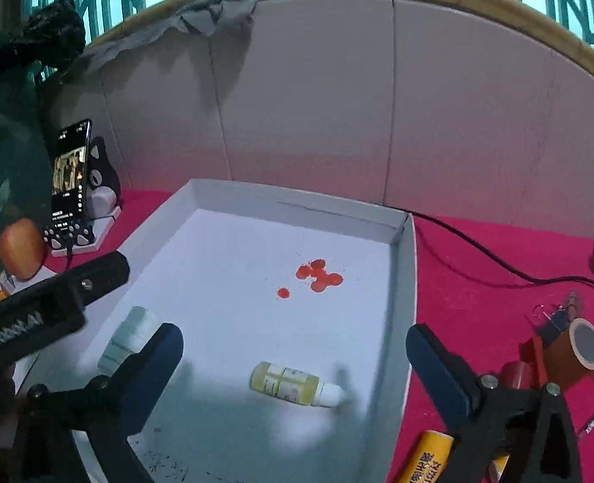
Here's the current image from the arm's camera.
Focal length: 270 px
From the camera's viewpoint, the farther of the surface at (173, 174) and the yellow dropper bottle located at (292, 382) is the surface at (173, 174).
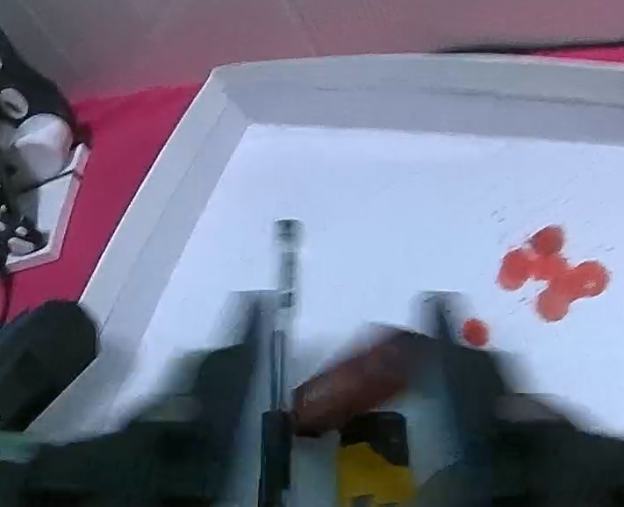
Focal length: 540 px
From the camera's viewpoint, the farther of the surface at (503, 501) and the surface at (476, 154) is the surface at (476, 154).
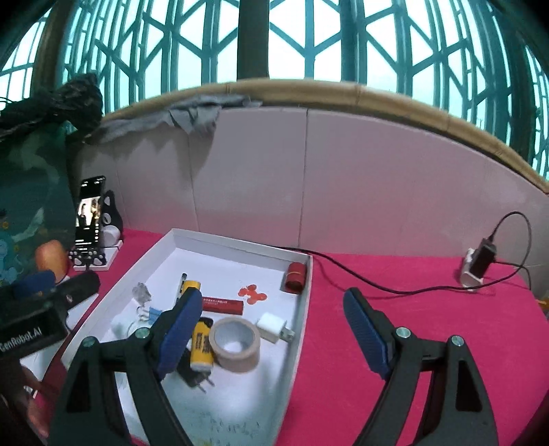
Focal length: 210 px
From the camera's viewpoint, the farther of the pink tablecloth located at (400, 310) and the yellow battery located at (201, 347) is the pink tablecloth.
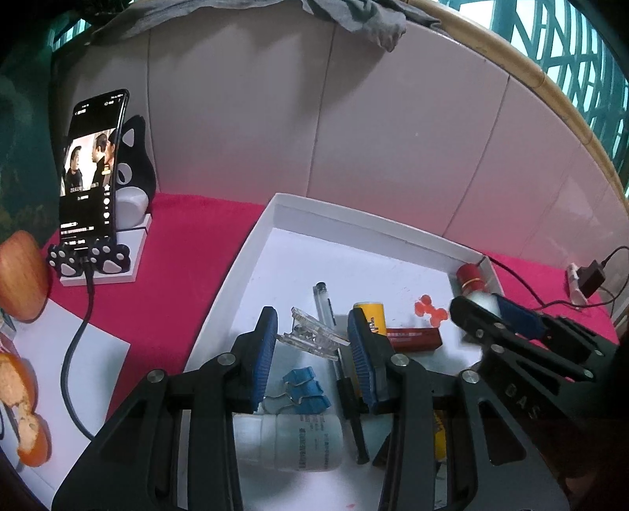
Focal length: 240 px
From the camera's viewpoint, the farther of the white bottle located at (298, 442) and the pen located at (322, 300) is the pen.
